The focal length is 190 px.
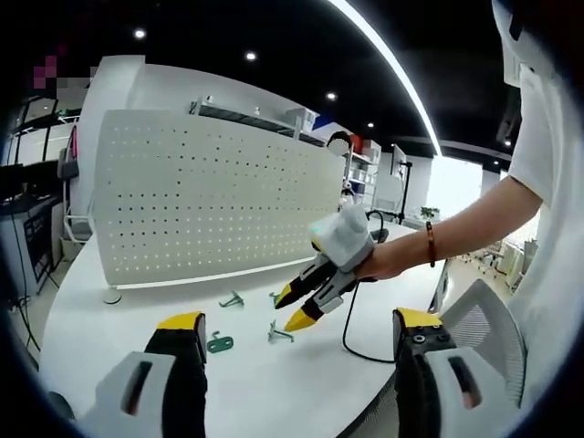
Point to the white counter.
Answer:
(137, 309)

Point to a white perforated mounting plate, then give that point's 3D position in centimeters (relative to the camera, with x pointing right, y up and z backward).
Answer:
(219, 204), at (-17.2, 4.2, -40.5)

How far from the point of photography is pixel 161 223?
32.4 cm

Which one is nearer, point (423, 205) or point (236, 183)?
point (236, 183)

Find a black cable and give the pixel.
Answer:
[344,341]

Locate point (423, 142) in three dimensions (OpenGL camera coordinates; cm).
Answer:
(347.8, 221.2, -410.6)

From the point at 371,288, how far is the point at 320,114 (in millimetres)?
4155

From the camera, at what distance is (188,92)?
1.967 metres

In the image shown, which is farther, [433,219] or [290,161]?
[433,219]

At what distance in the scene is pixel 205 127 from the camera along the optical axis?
1.088 ft

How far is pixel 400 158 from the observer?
1949 mm

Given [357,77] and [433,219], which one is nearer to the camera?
[357,77]

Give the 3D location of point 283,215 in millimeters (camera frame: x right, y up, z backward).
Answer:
(-37, 22, -535)

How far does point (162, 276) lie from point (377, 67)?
335.7cm

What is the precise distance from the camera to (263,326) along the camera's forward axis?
1.032 feet

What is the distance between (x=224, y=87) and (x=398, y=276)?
10.547 ft

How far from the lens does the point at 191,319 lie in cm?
8.8

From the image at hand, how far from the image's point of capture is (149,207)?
0.983 feet

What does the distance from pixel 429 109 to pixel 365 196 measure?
277.0 cm

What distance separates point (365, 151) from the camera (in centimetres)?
478.0
